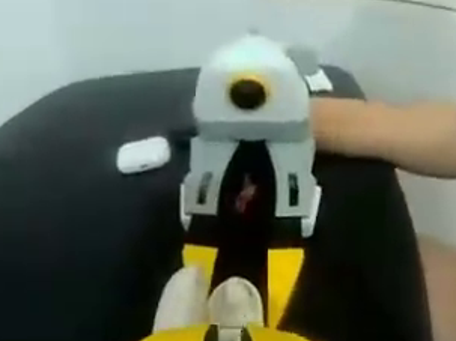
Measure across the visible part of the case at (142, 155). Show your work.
True span ≈ 5.8 cm
Opposite edges: (117, 162), (170, 148)
Apparent span = sqrt((170 - 117)^2 + (162 - 148)^2) = 55 px
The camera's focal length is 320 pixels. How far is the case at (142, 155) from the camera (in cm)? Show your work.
Distance = focal length * true span / apparent span = 320 * 5.8 / 55 = 33.7 cm
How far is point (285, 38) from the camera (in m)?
0.61
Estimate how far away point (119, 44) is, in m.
0.67
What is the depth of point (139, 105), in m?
0.49
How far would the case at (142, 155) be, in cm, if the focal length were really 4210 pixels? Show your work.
Distance = focal length * true span / apparent span = 4210 * 5.8 / 55 = 444.0 cm
